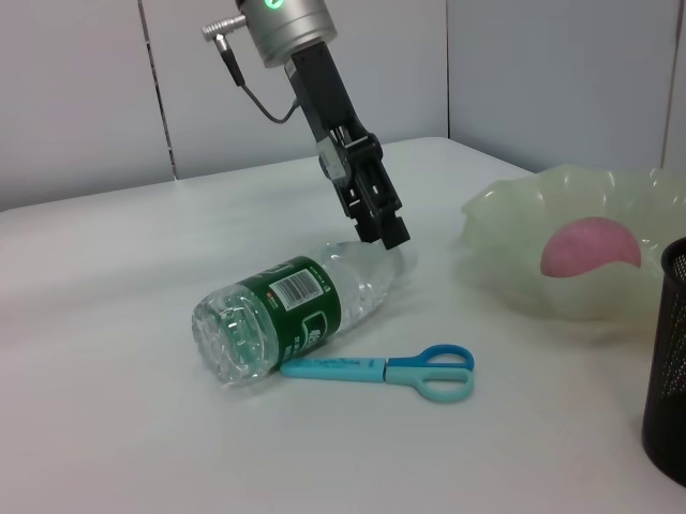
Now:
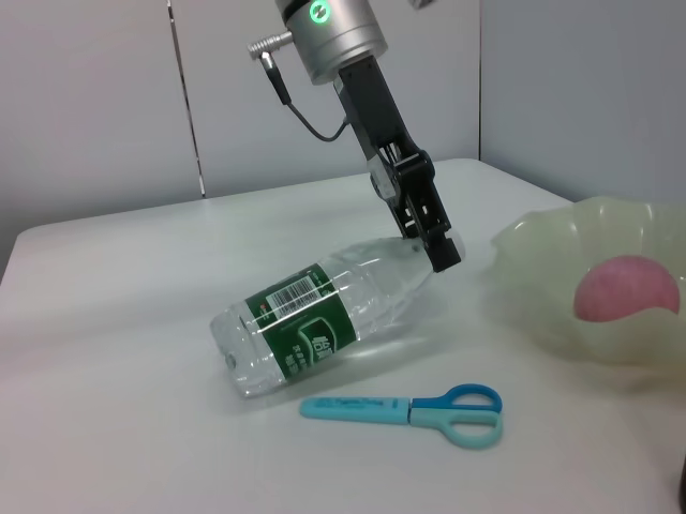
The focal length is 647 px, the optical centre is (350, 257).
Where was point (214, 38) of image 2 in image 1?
[181, 17]
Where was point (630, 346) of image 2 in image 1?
[594, 301]
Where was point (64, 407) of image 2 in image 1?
[45, 380]
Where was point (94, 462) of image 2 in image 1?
[78, 429]
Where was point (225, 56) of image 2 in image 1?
[193, 35]
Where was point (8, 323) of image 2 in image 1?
out of view
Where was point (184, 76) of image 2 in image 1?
[152, 56]
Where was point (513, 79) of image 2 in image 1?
[479, 56]
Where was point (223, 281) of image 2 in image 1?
[198, 257]
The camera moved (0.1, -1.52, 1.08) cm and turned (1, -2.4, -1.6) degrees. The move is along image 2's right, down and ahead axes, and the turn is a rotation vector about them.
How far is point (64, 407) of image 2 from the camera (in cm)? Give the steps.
Match in image 1: (45, 380)
Lens distortion: small
Corrected for the turn = (45, 380) rotated by (-1, 2.4, 1.6) degrees = (73, 381)
Shift in y = 381 - 407 = -26 px
Pixels from centre = 381 - 257 = 124 px
Depth = (focal length · move down - pixels from centre · move ahead) / shift = (647 · (-1.52) - 124 · 1.08) / (-26) = (-983.44 - 133.92) / (-26) = -1117.36 / (-26) = 43.0 cm
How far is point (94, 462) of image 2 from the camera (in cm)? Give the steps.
Match in image 1: (78, 429)
Lens distortion: small
Corrected for the turn = (78, 429) rotated by (-1, 2.4, 1.6) degrees = (103, 431)
Shift in y = 431 - 462 = -31 px
Pixels from centre = 431 - 257 = 174 px
Depth = (focal length · move down - pixels from centre · move ahead) / shift = (647 · (-1.52) - 174 · 1.08) / (-31) = (-983.44 - 187.92) / (-31) = -1171.36 / (-31) = 37.8 cm
